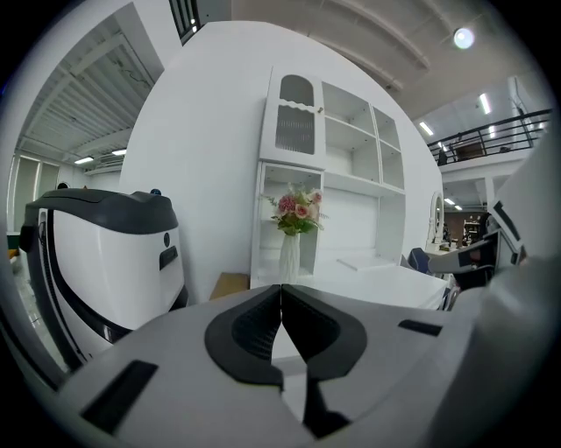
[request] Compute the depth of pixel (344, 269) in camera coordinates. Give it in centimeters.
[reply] about 70.4 centimeters
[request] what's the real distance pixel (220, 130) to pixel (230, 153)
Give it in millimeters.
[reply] about 177 millimeters
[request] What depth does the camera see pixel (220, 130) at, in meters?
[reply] about 0.685 meters
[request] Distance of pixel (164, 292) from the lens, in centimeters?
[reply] about 34.0 centimeters
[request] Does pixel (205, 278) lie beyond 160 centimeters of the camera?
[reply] no
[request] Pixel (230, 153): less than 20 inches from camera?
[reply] no
